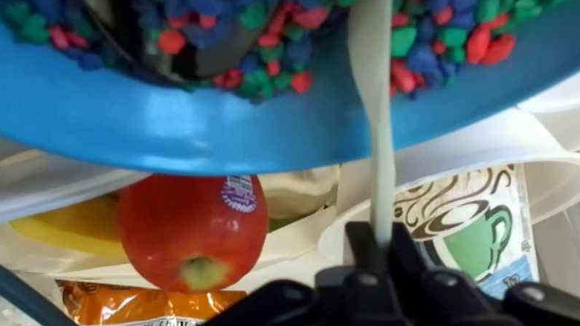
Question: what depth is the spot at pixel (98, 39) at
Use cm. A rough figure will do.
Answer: It's roughly 13 cm from the lens.

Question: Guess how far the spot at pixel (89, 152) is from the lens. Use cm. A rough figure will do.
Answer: I'd say 14 cm.

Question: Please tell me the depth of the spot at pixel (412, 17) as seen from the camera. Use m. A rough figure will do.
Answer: I'd estimate 0.14 m.

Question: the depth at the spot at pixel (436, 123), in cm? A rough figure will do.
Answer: Somewhere near 16 cm.

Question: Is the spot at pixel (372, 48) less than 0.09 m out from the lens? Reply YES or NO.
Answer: NO

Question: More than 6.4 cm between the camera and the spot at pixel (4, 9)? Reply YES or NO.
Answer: YES

